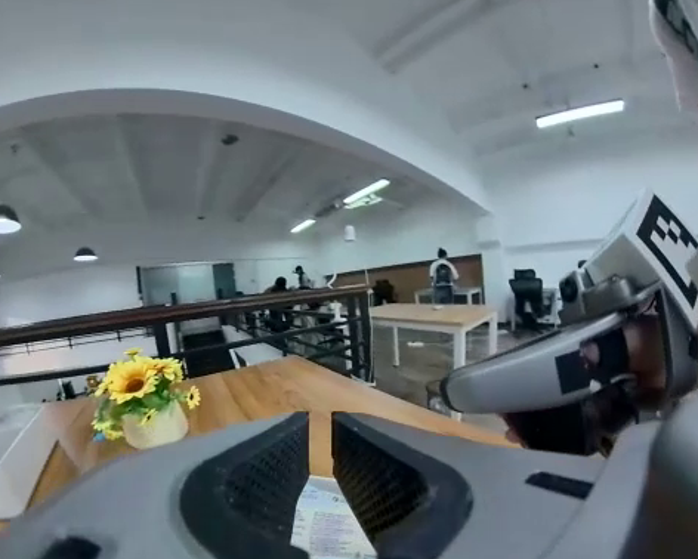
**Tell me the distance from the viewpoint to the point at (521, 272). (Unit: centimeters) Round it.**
336 cm.

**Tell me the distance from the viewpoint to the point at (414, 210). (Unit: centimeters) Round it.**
503 cm.

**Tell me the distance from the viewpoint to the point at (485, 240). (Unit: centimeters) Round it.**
395 cm.

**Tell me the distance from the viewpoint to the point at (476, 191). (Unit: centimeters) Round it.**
339 cm.

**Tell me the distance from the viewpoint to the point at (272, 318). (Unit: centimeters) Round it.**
312 cm.

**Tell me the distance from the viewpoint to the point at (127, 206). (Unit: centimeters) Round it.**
369 cm.

